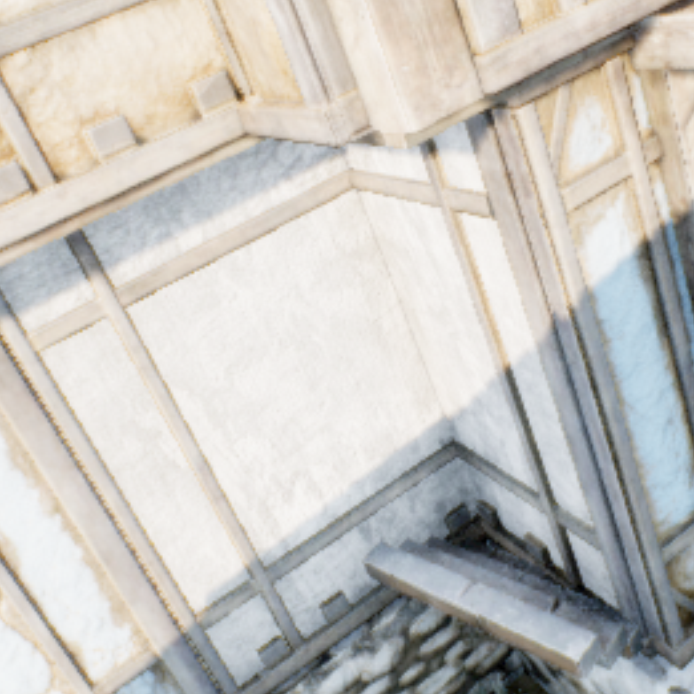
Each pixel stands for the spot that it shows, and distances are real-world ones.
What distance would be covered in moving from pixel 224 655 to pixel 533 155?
3319mm

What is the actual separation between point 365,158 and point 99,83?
1.41m

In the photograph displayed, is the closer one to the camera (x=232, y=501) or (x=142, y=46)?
(x=142, y=46)

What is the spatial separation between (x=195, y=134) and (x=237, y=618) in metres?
2.75

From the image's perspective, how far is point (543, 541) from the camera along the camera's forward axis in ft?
15.7

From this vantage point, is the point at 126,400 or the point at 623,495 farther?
the point at 126,400

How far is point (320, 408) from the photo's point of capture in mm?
4724

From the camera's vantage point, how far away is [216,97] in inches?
134

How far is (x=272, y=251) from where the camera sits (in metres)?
4.36

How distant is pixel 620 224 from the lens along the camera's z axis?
10.8 ft

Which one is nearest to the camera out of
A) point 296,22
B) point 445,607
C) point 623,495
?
point 296,22

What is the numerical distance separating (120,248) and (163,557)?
1.63 m

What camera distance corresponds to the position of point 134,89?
10.8ft

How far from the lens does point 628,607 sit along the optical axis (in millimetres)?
4155

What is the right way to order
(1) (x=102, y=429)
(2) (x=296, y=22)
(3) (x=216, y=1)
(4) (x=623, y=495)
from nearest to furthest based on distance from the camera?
(2) (x=296, y=22) < (3) (x=216, y=1) < (4) (x=623, y=495) < (1) (x=102, y=429)

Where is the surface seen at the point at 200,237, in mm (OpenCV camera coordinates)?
(-698, -543, 4178)

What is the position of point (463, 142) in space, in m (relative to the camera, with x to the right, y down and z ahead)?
(0.47, -0.82, 3.31)

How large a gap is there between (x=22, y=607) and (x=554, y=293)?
9.58ft

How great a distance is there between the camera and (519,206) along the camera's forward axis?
3175 millimetres

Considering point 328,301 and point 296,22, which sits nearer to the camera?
point 296,22

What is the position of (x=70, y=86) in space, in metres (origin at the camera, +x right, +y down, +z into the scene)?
(-1.02, -0.98, 3.20)

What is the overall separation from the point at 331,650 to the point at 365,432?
1319 mm

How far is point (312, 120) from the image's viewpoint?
2813 mm
